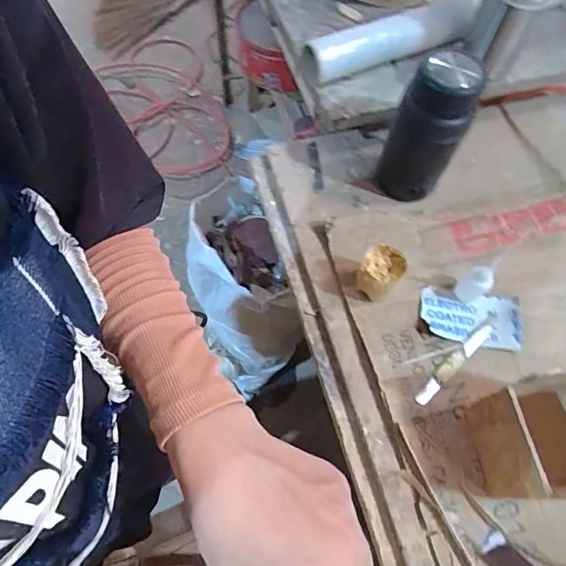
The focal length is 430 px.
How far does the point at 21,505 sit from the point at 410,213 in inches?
23.11

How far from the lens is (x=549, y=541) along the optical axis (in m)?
0.465

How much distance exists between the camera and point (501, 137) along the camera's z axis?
2.365 ft

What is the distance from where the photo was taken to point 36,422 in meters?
0.158

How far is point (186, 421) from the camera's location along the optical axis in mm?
231

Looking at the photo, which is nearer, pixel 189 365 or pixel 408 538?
pixel 189 365

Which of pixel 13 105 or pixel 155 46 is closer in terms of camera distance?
pixel 13 105

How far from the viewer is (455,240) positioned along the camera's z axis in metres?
0.619

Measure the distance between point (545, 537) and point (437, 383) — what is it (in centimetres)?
19.0

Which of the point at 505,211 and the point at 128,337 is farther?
the point at 505,211

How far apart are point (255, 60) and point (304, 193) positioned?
589mm

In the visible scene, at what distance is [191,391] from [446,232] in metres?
0.502

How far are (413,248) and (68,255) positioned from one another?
1.622ft

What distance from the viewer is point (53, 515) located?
0.193 meters

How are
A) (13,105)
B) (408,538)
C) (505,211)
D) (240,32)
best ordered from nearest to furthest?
1. (13,105)
2. (408,538)
3. (505,211)
4. (240,32)

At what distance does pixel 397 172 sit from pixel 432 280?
171mm

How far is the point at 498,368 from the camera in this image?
0.545 metres

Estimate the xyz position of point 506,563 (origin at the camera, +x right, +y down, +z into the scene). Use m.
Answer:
(0.226, 0.284, 0.434)

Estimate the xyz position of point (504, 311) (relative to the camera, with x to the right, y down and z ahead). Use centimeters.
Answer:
(29.8, 3.8, 57.8)

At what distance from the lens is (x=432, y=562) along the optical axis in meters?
0.455

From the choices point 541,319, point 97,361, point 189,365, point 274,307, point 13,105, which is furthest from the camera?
point 274,307

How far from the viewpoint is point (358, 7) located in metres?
0.765

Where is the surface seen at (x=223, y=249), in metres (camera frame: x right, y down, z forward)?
(-0.127, -0.072, 0.917)
